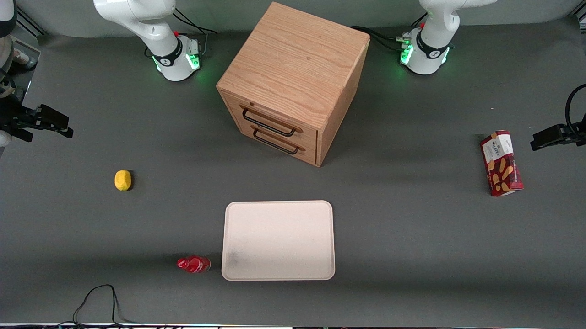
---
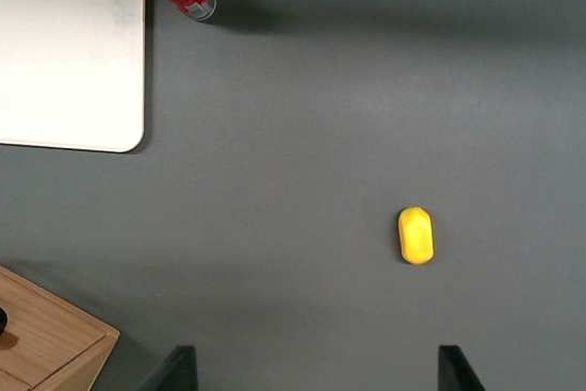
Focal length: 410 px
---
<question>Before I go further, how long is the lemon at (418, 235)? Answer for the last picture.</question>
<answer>My estimate is 8.2 centimeters.</answer>
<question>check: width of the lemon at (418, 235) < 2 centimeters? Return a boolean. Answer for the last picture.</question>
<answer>False</answer>
